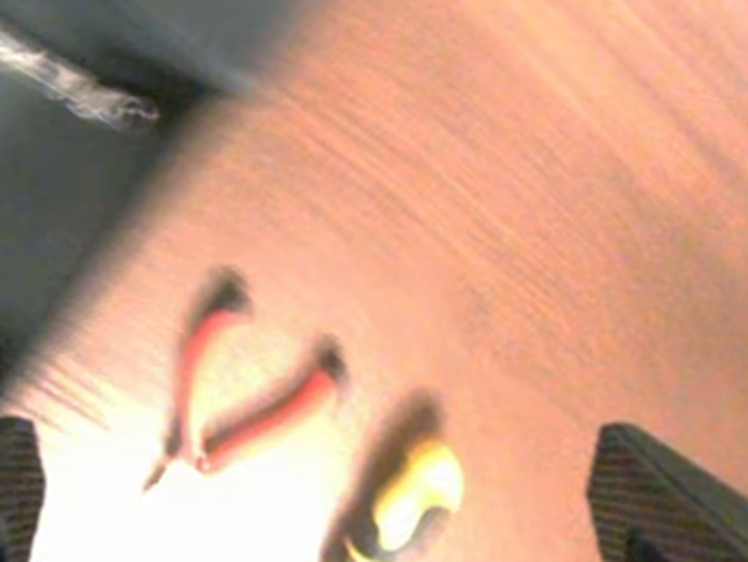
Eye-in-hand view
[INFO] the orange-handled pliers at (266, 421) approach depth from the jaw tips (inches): 7.1
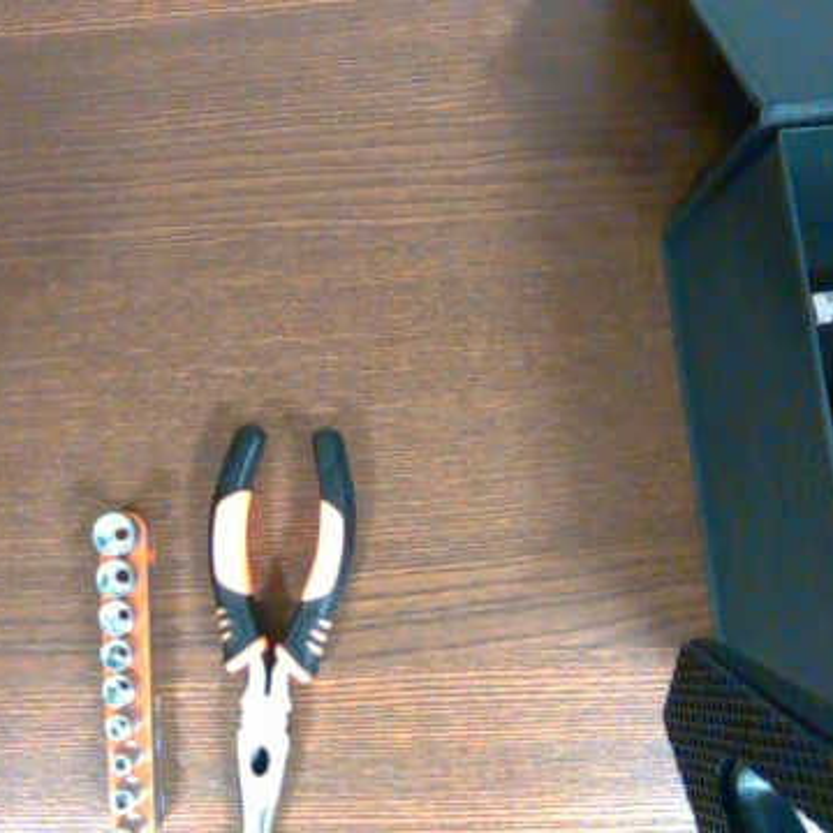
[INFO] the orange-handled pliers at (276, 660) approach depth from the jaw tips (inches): 5.3
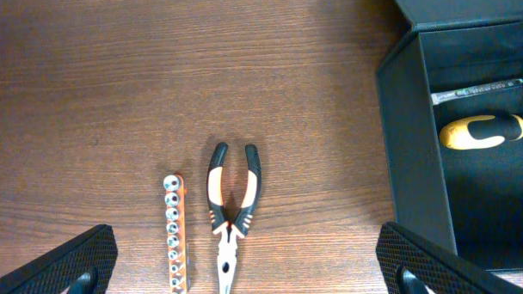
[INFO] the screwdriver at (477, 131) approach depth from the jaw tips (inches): 6.1
